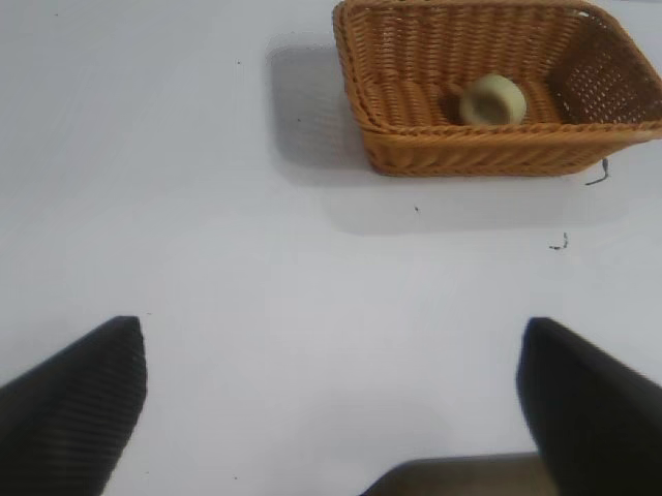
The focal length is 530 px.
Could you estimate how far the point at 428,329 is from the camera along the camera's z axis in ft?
1.20

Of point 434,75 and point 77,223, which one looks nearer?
point 77,223

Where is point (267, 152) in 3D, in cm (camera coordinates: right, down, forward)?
(-5.9, -6.8, 44.7)

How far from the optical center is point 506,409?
0.34 metres

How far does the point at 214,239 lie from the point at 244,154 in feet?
0.29

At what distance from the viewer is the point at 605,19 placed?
1.558 ft

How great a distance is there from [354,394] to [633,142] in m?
0.28

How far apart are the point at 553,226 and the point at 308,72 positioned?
264mm

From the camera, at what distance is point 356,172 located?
1.452 ft

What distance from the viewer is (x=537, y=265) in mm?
410

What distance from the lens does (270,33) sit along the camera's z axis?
21.22 inches

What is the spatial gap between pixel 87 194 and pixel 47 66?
6.16 inches

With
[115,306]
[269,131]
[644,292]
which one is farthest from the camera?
[269,131]

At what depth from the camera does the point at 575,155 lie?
42.5 cm

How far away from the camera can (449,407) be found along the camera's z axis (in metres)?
0.34

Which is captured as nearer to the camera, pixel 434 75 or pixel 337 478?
pixel 337 478

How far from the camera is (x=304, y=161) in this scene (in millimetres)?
445

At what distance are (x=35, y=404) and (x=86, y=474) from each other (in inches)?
0.91

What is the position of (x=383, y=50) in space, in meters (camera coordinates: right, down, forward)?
(0.042, -0.168, 0.488)

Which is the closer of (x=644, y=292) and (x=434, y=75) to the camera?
(x=644, y=292)

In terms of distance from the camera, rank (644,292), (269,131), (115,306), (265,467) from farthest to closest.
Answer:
(269,131), (644,292), (115,306), (265,467)

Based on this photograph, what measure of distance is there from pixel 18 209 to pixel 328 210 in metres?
0.22

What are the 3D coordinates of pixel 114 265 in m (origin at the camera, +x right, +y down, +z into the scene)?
(-0.153, 0.021, 0.368)
